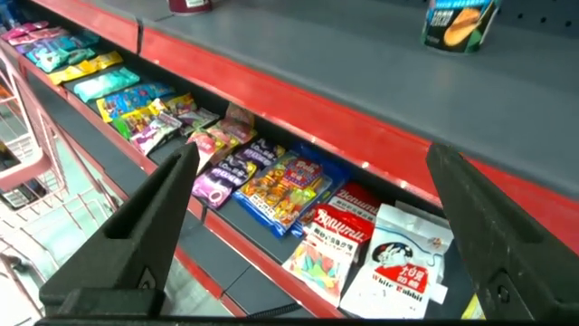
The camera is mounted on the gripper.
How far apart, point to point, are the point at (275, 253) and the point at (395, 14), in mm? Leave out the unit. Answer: 469
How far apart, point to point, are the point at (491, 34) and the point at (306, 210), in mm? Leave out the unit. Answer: 441
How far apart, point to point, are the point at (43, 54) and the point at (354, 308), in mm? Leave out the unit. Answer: 1568
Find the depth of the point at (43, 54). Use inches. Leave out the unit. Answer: 50.9
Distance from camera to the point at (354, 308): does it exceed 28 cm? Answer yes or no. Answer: yes
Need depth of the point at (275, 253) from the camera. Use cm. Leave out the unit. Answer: 60.9
